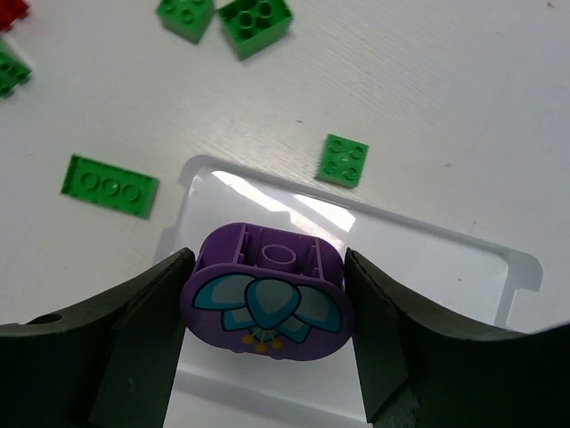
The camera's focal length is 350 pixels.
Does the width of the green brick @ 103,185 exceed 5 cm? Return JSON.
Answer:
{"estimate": false}
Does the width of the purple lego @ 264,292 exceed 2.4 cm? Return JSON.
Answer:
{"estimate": true}
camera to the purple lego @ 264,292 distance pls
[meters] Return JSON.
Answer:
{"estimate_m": 0.12}
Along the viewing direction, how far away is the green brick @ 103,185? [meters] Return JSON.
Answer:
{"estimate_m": 0.26}
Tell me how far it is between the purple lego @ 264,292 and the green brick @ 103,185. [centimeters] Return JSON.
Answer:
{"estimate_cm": 20}
